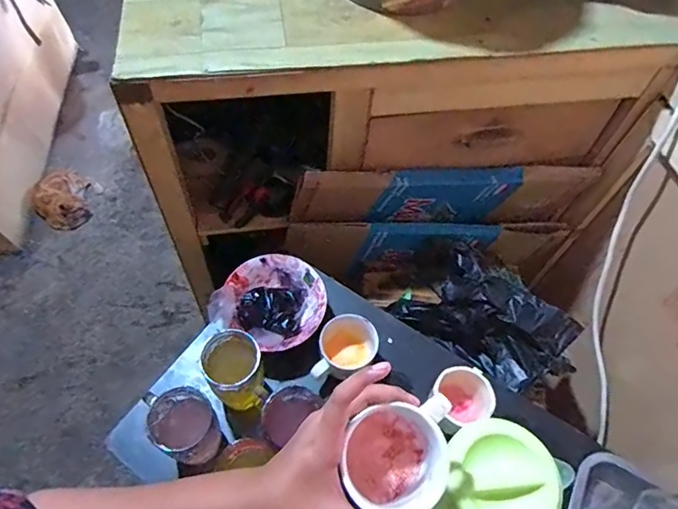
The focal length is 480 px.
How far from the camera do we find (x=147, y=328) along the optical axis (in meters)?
1.536

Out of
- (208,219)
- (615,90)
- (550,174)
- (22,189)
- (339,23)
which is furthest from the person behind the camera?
(22,189)

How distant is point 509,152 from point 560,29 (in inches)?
7.49

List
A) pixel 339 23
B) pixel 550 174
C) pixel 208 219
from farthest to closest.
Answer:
pixel 208 219 → pixel 550 174 → pixel 339 23

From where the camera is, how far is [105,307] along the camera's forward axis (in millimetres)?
1620

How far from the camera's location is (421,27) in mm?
706

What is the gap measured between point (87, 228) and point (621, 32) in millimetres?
1725

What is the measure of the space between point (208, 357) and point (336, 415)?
30.8cm

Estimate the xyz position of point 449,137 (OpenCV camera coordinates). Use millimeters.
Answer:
(174, -185, 772)

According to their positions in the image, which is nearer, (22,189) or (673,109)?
(673,109)

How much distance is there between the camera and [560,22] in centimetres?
71.0

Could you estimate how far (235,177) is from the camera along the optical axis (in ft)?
3.074

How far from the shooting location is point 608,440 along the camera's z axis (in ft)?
3.056

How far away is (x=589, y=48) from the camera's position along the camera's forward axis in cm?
68.0

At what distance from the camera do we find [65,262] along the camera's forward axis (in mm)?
1729

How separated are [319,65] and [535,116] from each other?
35.5 cm

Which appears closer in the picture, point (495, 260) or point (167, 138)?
point (167, 138)

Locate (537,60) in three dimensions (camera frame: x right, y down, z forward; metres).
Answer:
(0.271, -0.266, 0.674)

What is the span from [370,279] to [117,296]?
3.524 ft

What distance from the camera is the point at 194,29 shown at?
26.56 inches

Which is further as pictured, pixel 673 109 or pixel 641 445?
pixel 641 445

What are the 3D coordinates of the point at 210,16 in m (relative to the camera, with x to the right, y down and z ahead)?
(-0.182, -0.337, 0.676)

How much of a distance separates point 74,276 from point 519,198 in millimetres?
1555
